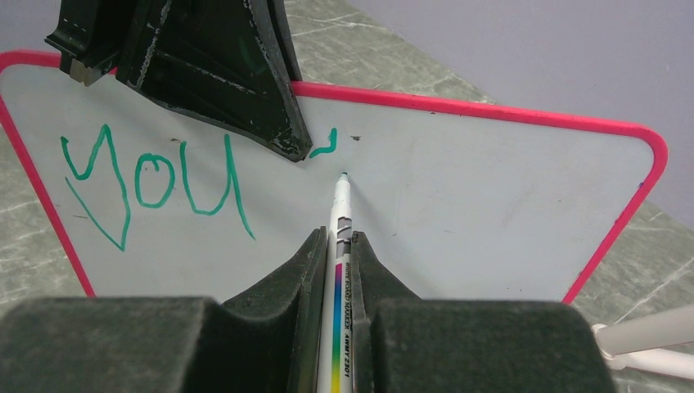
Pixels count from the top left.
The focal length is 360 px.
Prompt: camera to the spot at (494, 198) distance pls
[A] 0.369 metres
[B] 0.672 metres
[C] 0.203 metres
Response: C

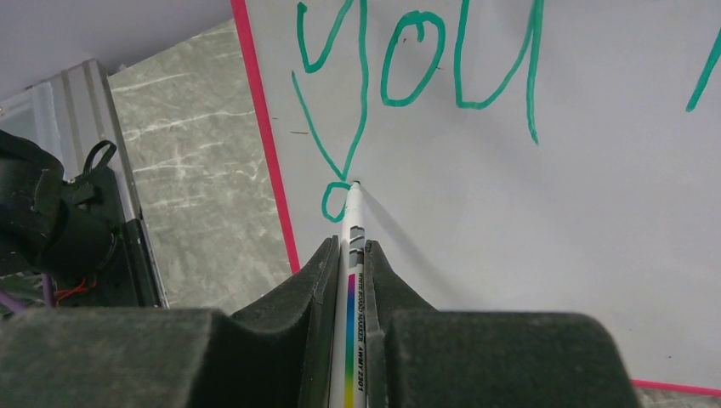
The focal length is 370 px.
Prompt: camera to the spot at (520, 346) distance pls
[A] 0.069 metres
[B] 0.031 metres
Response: B

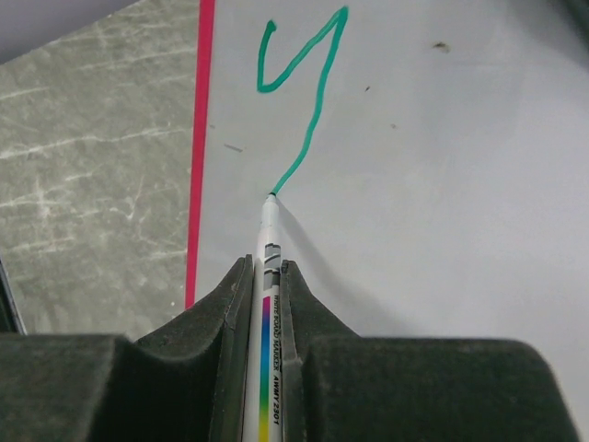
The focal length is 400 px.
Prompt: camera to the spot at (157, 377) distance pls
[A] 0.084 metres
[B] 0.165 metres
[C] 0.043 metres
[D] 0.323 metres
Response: C

